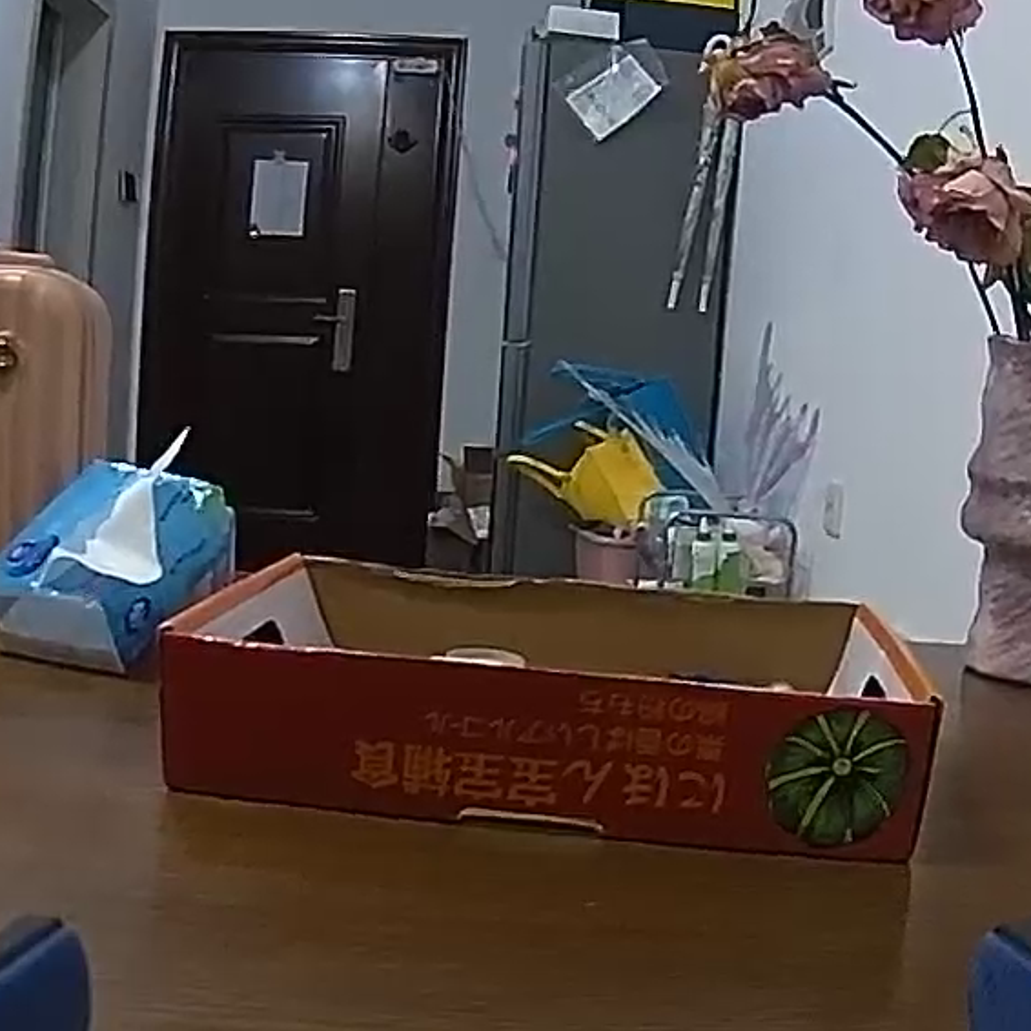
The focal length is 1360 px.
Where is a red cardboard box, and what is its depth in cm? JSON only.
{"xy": [727, 724], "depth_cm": 53.7}
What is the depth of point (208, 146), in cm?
489.9
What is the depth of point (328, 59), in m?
4.864
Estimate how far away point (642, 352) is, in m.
3.429
